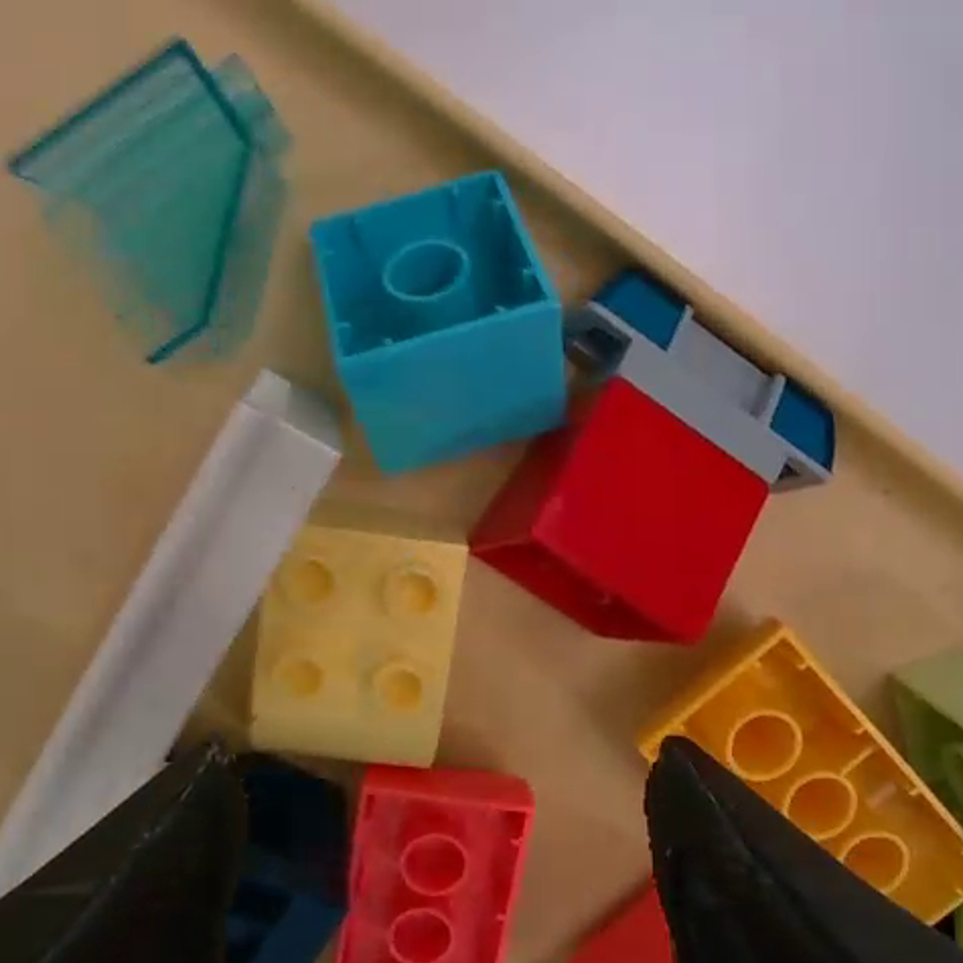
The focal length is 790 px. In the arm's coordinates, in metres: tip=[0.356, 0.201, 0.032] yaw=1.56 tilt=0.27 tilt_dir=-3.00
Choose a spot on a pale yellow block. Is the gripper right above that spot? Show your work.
Pale yellow block: at (357, 645)
Where the gripper would land: (452, 659)
Error right in the image ≈ -0.016 m
Error up in the image ≈ 0.003 m
Image right, in the arm's axes = (cos(yaw), sin(yaw)) = (cos(1.56), sin(1.56)) = (0.011, 1.000)
Image up, in the arm's axes = (-sin(yaw), cos(yaw)) = (-1.000, 0.011)
Move = error right × image right + error up × image up = -0.016 × (0.011, 1.000) + 0.003 × (-1.000, 0.011) = (-0.003, -0.016) m
Target = tip + move = (0.356, 0.201) + (-0.003, -0.016) = (0.353, 0.185) m
Length of the move = √((-0.003)² + (-0.016)²) = 0.016 m
Lined up (within 0.02 m)? 0.016 < 0.02, so yes
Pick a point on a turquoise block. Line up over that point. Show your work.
Turquoise block: at (453, 388)
Where the gripper would land: (452, 659)
Error right in the image ≈ 0.001 m
Error up in the image ≈ 0.045 m
Image right, in the arm's axes = (cos(yaw), sin(yaw)) = (cos(1.56), sin(1.56)) = (0.011, 1.000)
Image up, in the arm's axes = (-sin(yaw), cos(yaw)) = (-1.000, 0.011)
Move = error right × image right + error up × image up = 0.001 × (0.011, 1.000) + 0.045 × (-1.000, 0.011) = (-0.045, 0.001) m
Target = tip + move = (0.356, 0.201) + (-0.045, 0.001) = (0.311, 0.202) m
Length of the move = √((-0.045)² + 0.001²) = 0.045 m
Lined up before the move (within 0.02 m)? 0.045 ≥ 0.02, so no
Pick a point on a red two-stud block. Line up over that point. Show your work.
Red two-stud block: at (432, 872)
Where the gripper would land: (452, 659)
Error right in the image ≈ -0.005 m
Error up in the image ≈ -0.045 m
Image right, in the arm's axes = (cos(yaw), sin(yaw)) = (cos(1.56), sin(1.56)) = (0.011, 1.000)
Image up, in the arm's axes = (-sin(yaw), cos(yaw)) = (-1.000, 0.011)
Move = error right × image right + error up × image up = -0.005 × (0.011, 1.000) + (-0.045) × (-1.000, 0.011) = (0.045, -0.005) m
Target = tip + move = (0.356, 0.201) + (0.045, -0.005) = (0.401, 0.196) m
Length of the move = √(0.045² + (-0.005)²) = 0.045 m
Lined up before the move (within 0.02 m)? 0.045 ≥ 0.02, so no
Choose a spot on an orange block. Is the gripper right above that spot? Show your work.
Orange block: at (813, 769)
Where the gripper would land: (452, 659)
Error right in the image ≈ 0.063 m
Error up in the image ≈ -0.021 m
Image right, in the arm's axes = (cos(yaw), sin(yaw)) = (cos(1.56), sin(1.56)) = (0.011, 1.000)
Image up, in the arm's axes = (-sin(yaw), cos(yaw)) = (-1.000, 0.011)
Move = error right × image right + error up × image up = 0.063 × (0.011, 1.000) + (-0.021) × (-1.000, 0.011) = (0.022, 0.063) m
Target = tip + move = (0.356, 0.201) + (0.022, 0.063) = (0.378, 0.264) m
Length of the move = √(0.022² + 0.063²) = 0.067 m
Lined up (within 0.02 m)? 0.067 ≥ 0.02, so no
